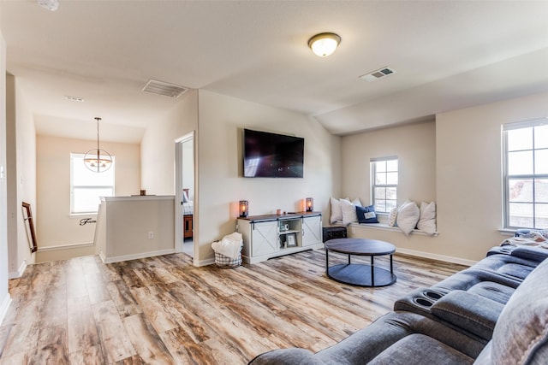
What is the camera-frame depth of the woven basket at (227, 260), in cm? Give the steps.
Opposite edges: (214, 260), (242, 260)
True size across the line of sight ≈ 41.6 cm
Apparent size = 242 - 214 = 28 px
Focal length ≈ 270 px
Depth = focal length * true size / apparent size = 270 * 41.6 / 28 = 401.1 cm
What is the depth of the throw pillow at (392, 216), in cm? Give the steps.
Opposite edges: (394, 207), (391, 227)
True size across the line of sight ≈ 37.5 cm
Apparent size = sqrt((394 - 391)^2 + (227 - 207)^2) = 20 px
Depth = focal length * true size / apparent size = 270 * 37.5 / 20 = 506.2 cm
